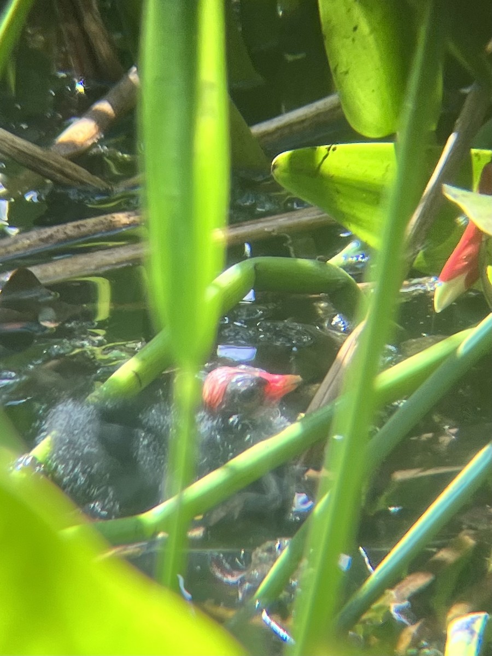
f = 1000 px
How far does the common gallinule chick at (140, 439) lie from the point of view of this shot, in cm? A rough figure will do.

34 cm

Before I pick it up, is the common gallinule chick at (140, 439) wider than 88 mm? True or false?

false

